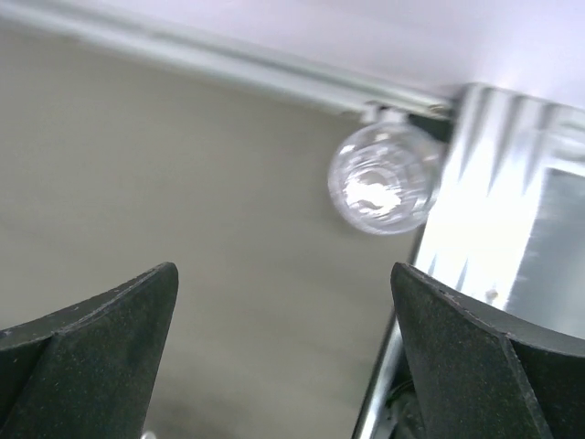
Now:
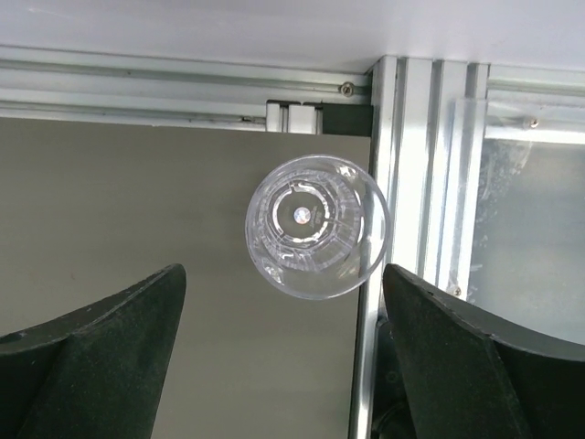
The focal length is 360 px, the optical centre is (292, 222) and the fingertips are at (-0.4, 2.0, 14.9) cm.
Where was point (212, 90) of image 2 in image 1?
[328, 85]
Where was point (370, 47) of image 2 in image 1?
[462, 73]
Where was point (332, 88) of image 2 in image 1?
[423, 105]
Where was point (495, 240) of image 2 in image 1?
[545, 259]
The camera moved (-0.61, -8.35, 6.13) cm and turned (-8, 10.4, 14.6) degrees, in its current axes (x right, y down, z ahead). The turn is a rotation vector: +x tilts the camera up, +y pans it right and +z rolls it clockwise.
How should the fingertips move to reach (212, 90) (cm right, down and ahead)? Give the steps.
In image 1: (328, 85)
Lens distortion: small
Without the rotation = (328, 85) rotated by (8, -10.4, -14.6) degrees = (218, 26)
Parallax in y = 26 - 90 = -64 px
Pixels from centre = 26 - 222 = -196 px
Depth = (focal length * move down - pixels from centre * move ahead) / parallax = (360 * (-8.35) - (-196) * 6.13) / (-64) = (-3006 - (-1201.48)) / (-64) = -1804.52 / (-64) = 28.2 cm
Right of the camera = (x - centre x) * depth / focal length = (212 - 292) * 28.2 / 360 = -6.3 cm
Down from the camera = (y - centre y) * depth / focal length = (90 - 222) * 28.2 / 360 = -10.3 cm
Offset = (right, down, depth) - fingertips = (-6.3, -10.3, 28.2) - (-0.4, 2.0, 14.9) = (-5.9, -12.3, 13.3) cm
Between the fingers? no
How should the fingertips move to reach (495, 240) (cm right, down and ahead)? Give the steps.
In image 1: (545, 259)
Lens distortion: small
Without the rotation = (545, 259) rotated by (8, -10.4, -14.6) degrees = (454, 157)
Parallax in y = 157 - 240 = -83 px
Pixels from centre = 157 - 222 = -65 px
Depth = (focal length * move down - pixels from centre * move ahead) / parallax = (360 * (-8.35) - (-65) * 6.13) / (-83) = (-3006 - (-398.45)) / (-83) = -2607.55 / (-83) = 31.4 cm
Right of the camera ~ 18.0 cm
Down from the camera ~ 1.5 cm
Offset = (right, down, depth) - fingertips = (18.0, 1.5, 31.4) - (-0.4, 2.0, 14.9) = (18.4, -0.5, 16.5) cm
Between the fingers? no
